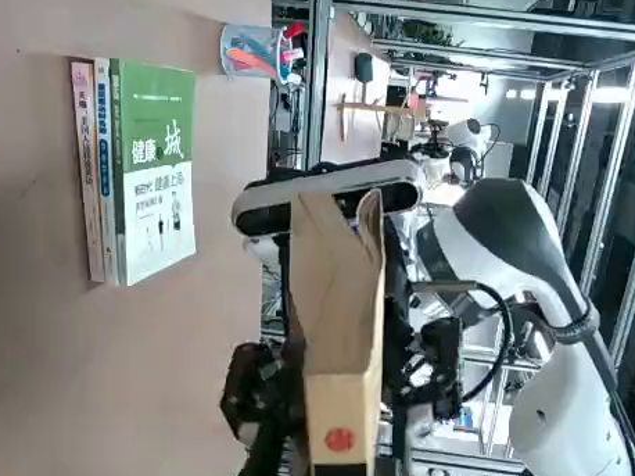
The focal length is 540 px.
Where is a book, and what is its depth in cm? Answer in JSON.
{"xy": [151, 115], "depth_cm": 59.8}
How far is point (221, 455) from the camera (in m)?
1.156
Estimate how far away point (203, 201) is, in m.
0.890
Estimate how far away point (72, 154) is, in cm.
54.2
